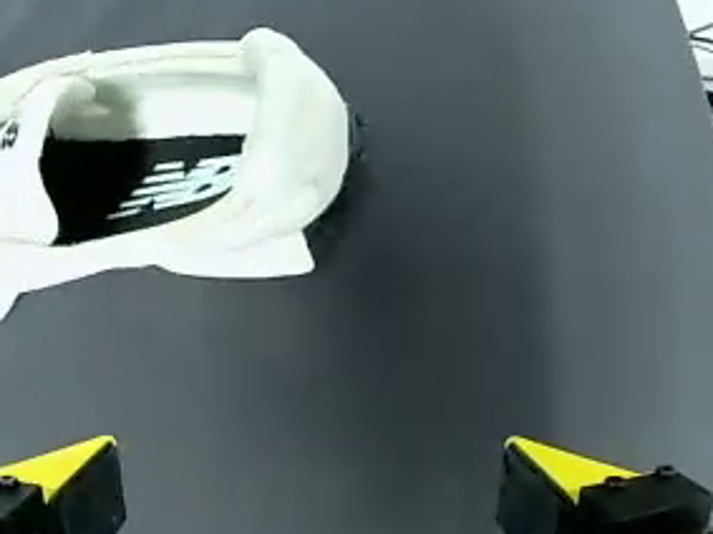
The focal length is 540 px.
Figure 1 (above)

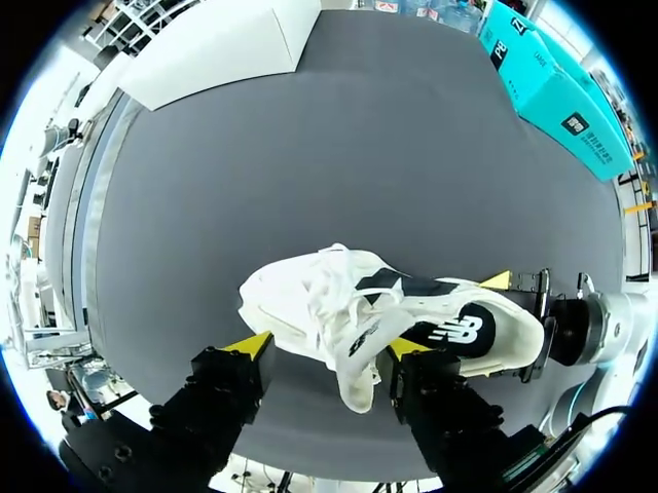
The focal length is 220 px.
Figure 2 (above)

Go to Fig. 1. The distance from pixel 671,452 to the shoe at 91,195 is 343 millimetres.
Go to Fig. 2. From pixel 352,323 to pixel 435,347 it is 102 millimetres.
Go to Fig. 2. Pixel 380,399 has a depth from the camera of 221 millimetres.
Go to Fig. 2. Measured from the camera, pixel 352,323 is 154 millimetres away.
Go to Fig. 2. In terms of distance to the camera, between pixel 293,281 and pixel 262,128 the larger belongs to pixel 262,128.
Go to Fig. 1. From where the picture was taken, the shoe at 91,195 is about 198 millimetres away.
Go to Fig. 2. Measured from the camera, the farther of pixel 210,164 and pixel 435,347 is pixel 210,164.
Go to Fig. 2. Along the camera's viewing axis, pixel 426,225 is 228 millimetres out.
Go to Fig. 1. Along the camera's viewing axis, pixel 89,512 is 80 millimetres out.
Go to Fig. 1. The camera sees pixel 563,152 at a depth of 270 millimetres.
